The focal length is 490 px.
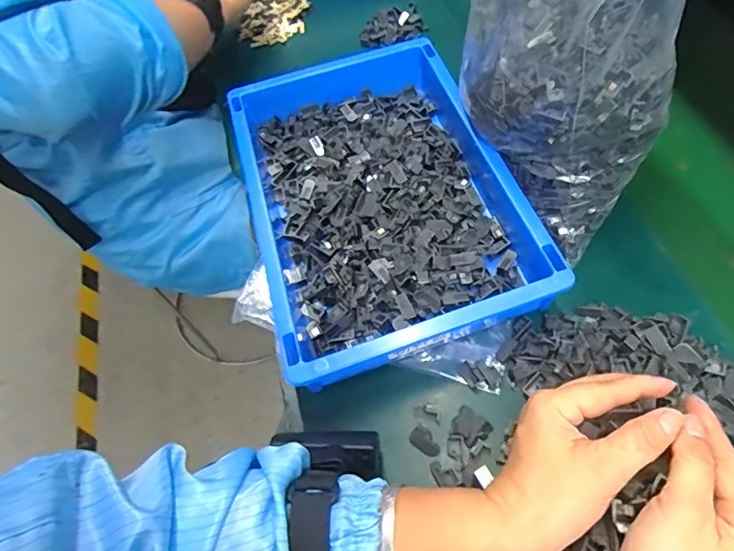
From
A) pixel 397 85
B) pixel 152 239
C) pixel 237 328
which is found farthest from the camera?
pixel 237 328

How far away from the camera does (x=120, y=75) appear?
15.37 inches

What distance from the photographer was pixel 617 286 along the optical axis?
395mm

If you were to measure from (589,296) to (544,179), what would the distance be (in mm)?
104

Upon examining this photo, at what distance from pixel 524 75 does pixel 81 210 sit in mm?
623

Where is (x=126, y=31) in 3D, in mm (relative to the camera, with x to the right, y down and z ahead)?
(-188, -193, 389)

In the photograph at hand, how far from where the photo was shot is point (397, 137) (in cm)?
47.2

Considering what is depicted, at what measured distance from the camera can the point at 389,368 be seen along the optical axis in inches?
15.25

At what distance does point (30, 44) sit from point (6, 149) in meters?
0.351

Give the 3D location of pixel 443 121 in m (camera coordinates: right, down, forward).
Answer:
(0.080, -0.160, 0.489)

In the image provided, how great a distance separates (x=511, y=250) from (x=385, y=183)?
5.09 inches

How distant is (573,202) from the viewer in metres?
0.385

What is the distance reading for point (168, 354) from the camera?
1.227 m

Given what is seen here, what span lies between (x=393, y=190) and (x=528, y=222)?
131 millimetres

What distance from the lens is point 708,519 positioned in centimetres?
22.1

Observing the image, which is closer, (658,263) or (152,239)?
(658,263)

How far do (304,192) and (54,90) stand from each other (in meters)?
0.197

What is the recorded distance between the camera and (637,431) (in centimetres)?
24.8

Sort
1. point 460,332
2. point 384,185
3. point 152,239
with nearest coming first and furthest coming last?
1. point 460,332
2. point 384,185
3. point 152,239

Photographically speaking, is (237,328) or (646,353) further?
(237,328)

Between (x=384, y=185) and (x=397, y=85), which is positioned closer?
(x=384, y=185)

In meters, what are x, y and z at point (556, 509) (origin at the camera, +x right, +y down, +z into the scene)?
(0.095, 0.116, 0.243)

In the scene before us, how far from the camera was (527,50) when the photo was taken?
345mm
